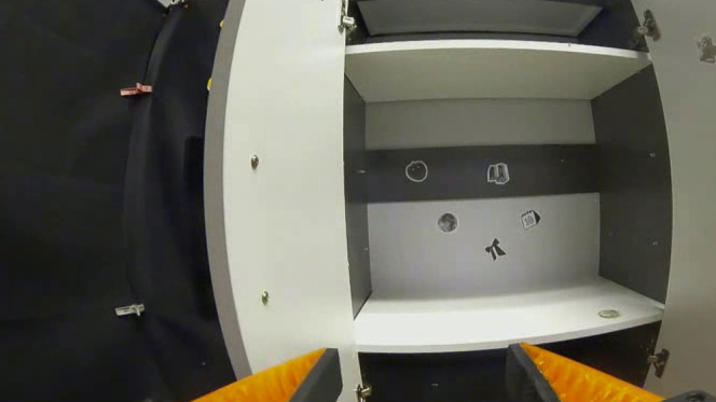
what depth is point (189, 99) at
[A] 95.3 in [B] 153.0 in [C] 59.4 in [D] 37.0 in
D
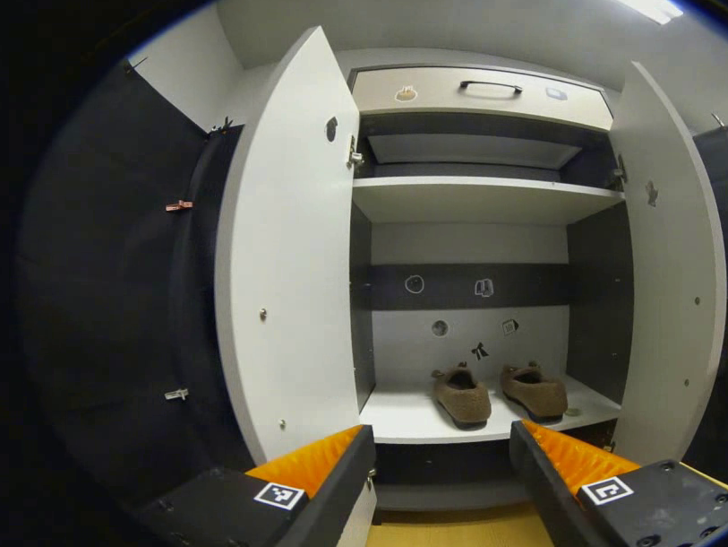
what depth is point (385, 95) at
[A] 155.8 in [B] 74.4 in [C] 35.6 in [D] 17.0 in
D
